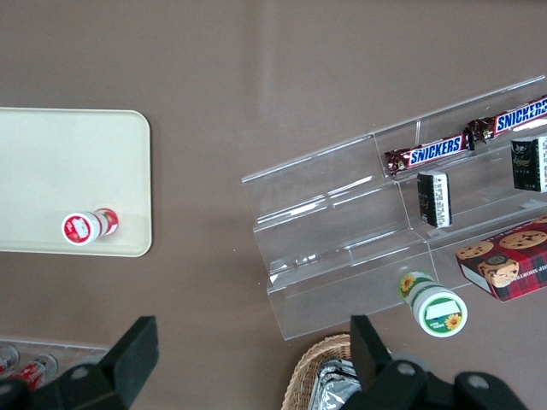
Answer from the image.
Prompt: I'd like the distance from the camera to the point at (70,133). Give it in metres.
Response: ~0.606 metres.

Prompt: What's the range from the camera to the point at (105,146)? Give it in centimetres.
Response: ~60.2 centimetres.

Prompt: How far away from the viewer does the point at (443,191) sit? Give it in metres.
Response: ~0.445 metres.

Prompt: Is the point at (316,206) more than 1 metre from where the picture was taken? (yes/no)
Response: No.

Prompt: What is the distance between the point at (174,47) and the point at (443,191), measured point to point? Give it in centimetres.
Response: ~47.9 centimetres.

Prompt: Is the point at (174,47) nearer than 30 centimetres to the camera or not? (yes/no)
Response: No.

